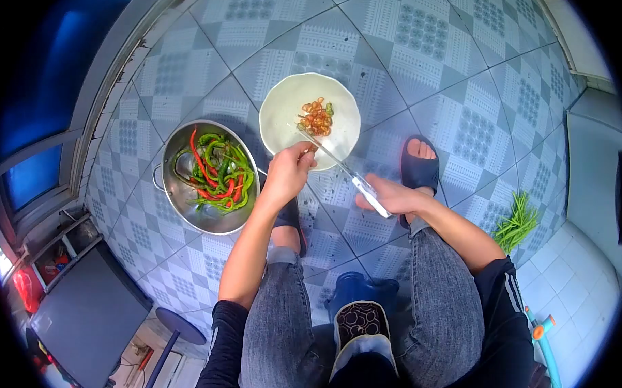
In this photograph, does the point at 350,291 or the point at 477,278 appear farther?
the point at 350,291

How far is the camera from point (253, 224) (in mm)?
314

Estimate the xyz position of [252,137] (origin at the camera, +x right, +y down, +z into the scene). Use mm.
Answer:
(-145, -140, 492)

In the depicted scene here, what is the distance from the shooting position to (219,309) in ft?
0.977

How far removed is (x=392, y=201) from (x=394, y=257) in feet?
1.107

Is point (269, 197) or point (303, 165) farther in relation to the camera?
point (303, 165)

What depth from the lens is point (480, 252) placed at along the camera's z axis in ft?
0.794

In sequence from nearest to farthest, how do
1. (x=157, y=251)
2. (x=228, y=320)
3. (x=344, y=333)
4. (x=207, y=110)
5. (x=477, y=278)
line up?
1. (x=477, y=278)
2. (x=228, y=320)
3. (x=344, y=333)
4. (x=207, y=110)
5. (x=157, y=251)

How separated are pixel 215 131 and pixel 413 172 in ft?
1.571

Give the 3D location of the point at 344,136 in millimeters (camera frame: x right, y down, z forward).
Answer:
(69, -119, 422)

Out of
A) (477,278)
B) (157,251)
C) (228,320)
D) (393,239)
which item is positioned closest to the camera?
(477,278)

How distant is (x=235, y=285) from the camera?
0.313 meters

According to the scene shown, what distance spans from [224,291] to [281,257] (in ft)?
0.468

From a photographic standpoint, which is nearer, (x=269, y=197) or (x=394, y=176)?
(x=269, y=197)

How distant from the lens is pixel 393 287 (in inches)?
23.05

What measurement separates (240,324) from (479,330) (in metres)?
0.343

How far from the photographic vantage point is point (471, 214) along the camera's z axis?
50.4 centimetres

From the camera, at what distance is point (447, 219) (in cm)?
28.1

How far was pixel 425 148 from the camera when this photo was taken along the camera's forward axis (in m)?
0.425

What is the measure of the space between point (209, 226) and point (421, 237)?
526mm

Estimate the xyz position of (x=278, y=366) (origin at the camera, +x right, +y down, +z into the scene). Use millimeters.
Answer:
(-40, 206, 186)

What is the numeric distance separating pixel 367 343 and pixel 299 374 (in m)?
0.184

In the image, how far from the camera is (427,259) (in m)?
0.302
